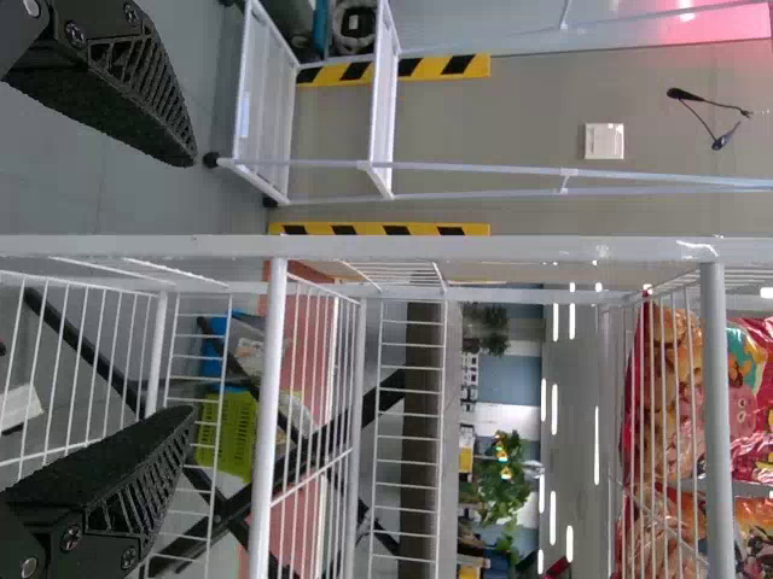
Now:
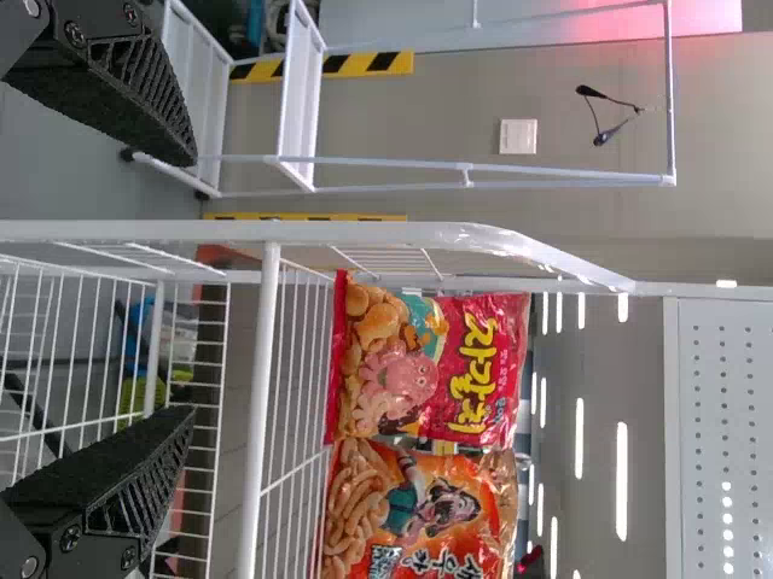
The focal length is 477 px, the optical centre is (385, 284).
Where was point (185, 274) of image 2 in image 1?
[186, 285]
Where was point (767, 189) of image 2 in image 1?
out of view
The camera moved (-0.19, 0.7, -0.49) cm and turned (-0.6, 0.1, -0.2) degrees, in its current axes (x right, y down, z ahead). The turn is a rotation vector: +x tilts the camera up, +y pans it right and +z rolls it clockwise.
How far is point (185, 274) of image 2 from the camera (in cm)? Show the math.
Match in image 1: (186, 285)
Lens distortion: small
With the camera's turn undone = (186, 285) rotated by (0.6, -0.1, 0.2) degrees = (185, 279)
Shift in y = 279 - 274 = 5 px, too small to triangulate
Depth by eye: about 60.4 cm
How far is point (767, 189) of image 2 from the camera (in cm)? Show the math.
Match in image 1: out of view, so can't triangulate
Depth by eye: about 142.6 cm
